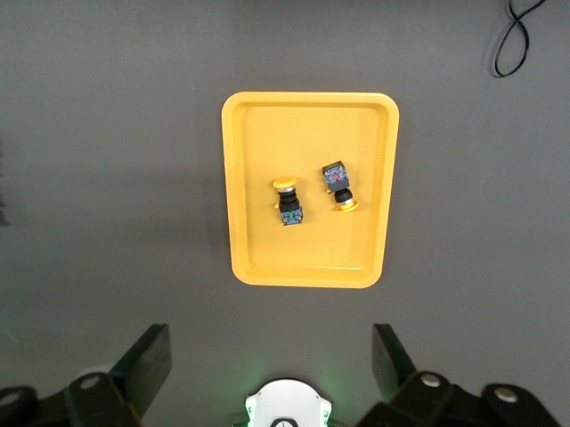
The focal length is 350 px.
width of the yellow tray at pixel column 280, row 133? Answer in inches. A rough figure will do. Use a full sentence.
The width across the yellow tray at pixel column 280, row 133 works out to 10 inches.
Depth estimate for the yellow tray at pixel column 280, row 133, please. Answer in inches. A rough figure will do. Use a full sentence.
In this image, the depth of the yellow tray at pixel column 280, row 133 is roughly 22 inches.
